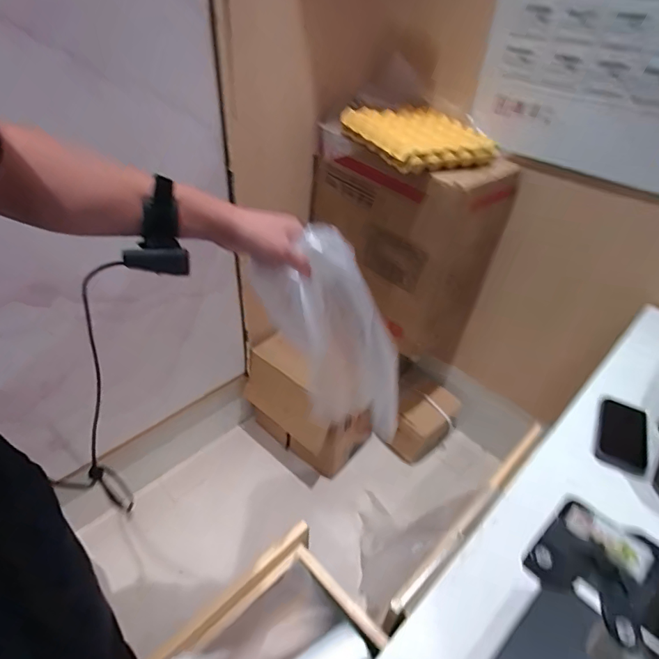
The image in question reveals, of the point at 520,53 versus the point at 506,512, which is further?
the point at 520,53

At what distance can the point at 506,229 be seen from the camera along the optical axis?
1.147 metres

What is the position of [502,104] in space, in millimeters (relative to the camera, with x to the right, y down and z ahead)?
(443, -575, 1124)

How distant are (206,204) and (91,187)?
4.41 inches

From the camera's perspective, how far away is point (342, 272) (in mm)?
530

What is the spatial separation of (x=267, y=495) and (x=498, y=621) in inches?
41.53

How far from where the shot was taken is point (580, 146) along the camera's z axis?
3.560 feet

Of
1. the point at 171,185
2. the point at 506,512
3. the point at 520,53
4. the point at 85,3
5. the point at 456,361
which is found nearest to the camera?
the point at 171,185

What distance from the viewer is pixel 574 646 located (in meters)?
0.466

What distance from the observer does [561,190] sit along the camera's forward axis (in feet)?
3.494

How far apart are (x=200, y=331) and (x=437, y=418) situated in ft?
2.776

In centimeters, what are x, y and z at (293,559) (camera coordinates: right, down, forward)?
(-5.2, 33.7, 64.3)

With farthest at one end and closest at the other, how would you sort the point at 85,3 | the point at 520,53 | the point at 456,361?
the point at 456,361 → the point at 520,53 → the point at 85,3

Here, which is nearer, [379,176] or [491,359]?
[379,176]

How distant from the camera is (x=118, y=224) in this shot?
0.459m

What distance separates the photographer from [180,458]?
1.550 meters

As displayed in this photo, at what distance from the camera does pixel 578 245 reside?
3.685 feet

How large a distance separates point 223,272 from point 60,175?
0.786 m

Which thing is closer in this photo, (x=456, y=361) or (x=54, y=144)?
(x=54, y=144)

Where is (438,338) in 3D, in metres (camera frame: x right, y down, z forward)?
(0.378, 0.033, 1.523)

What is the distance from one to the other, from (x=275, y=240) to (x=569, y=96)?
0.864 meters

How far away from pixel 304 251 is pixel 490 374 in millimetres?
1181

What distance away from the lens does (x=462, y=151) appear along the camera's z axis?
1.031 meters
